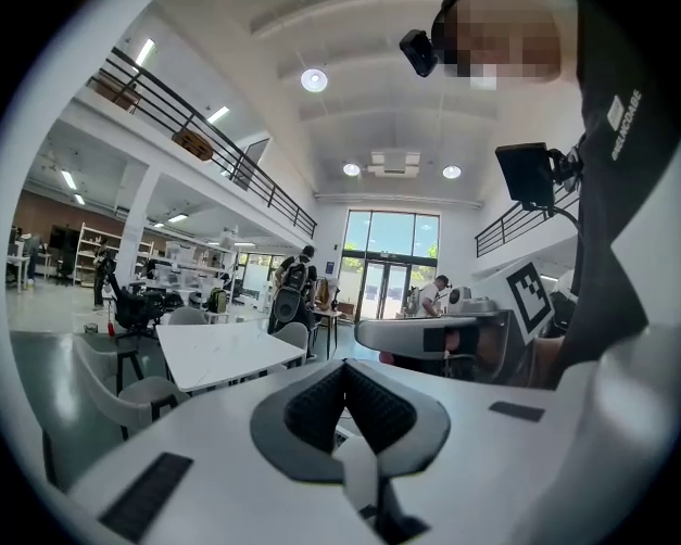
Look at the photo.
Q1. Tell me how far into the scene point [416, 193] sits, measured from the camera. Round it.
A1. 4.8 m

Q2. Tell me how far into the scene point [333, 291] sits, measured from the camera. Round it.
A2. 5.1 m

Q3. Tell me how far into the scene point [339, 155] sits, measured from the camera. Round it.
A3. 4.3 m

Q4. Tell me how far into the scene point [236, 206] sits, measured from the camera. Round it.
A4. 2.8 m

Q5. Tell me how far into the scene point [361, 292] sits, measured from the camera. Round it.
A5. 5.4 m

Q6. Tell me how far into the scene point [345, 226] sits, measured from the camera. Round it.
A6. 5.7 m

